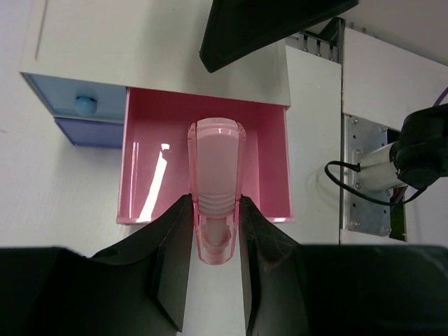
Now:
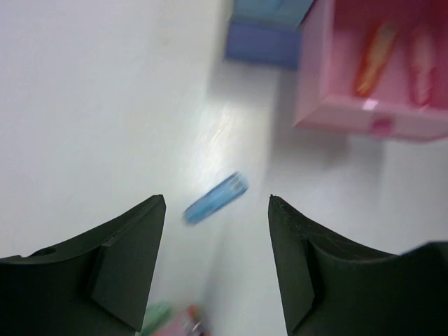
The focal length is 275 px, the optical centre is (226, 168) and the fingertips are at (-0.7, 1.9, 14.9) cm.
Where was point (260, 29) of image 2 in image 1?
[92, 124]
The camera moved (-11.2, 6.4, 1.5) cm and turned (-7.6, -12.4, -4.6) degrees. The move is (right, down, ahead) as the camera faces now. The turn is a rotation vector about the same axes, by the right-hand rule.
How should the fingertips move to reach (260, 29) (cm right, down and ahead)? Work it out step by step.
In image 1: (92, 124)
Lens distortion: small
With the camera's turn undone = (92, 124) rotated by (7.6, 12.4, 4.6) degrees = (162, 82)
Disparity in x = 162 − 260 = -98 px
Pixels from centre = 162 − 226 = -64 px
Depth = (focal length × move right − pixels from centre × move ahead) / disparity = (275 × (-11.2) − (-64) × 1.5) / (-98) = (-3080 − (-96)) / (-98) = -2984 / (-98) = 30.4 cm
Right of the camera = (x − centre x) × depth / focal length = (260 − 226) × 30.4 / 275 = 3.8 cm
Down from the camera = (y − centre y) × depth / focal length = (29 − 168) × 30.4 / 275 = -15.4 cm
Offset = (right, down, depth) − fingertips = (3.8, -15.4, 30.4) − (-0.7, 1.9, 14.9) = (4.5, -17.3, 15.5) cm
Would closing now pinch that exact spot? no
